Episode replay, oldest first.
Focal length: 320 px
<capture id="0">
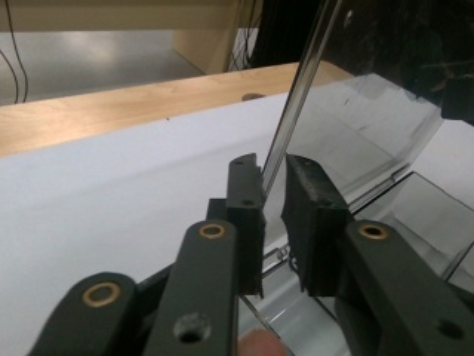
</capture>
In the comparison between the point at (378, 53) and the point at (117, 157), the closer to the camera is the point at (378, 53).
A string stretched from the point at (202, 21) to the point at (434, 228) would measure 1.570m.
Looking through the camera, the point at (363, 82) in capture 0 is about 0.125m away.
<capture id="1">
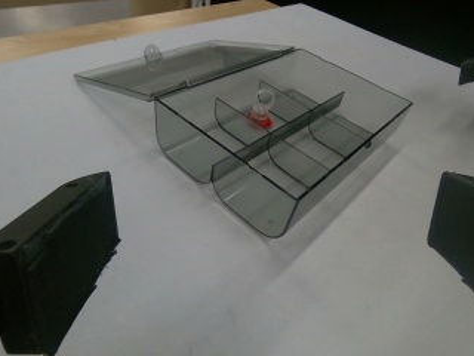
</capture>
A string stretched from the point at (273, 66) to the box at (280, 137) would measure 0.085m.
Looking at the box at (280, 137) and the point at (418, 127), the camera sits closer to the box at (280, 137).
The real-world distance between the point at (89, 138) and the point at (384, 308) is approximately 0.233m.
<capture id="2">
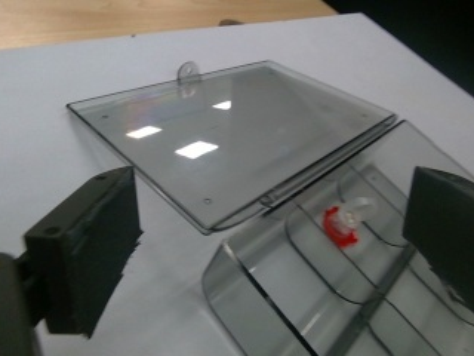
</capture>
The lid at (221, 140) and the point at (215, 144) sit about 0.007m from each other.
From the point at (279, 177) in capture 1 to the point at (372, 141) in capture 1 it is 0.073m.
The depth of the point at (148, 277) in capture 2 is 0.146m.
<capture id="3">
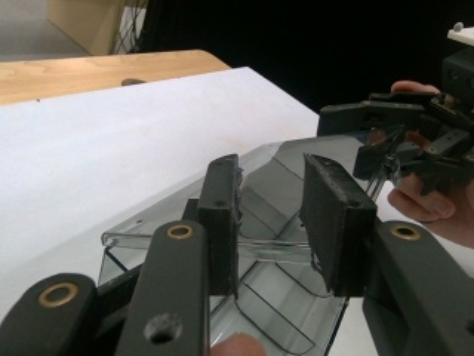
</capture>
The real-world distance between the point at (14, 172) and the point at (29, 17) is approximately 2.159m.
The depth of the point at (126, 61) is 0.473m.
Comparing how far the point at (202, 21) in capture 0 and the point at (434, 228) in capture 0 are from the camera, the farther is the point at (202, 21) in capture 0.
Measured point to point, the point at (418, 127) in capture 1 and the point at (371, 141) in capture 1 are 0.152m apart.
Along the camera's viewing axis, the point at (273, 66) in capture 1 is 0.305m out.
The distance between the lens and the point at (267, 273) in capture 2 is 0.167m.
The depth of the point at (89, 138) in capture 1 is 0.248m.
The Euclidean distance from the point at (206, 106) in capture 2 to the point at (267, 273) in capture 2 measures 0.128m.
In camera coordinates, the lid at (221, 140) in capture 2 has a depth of 0.217m.
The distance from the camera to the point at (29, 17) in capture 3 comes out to 1.868m.
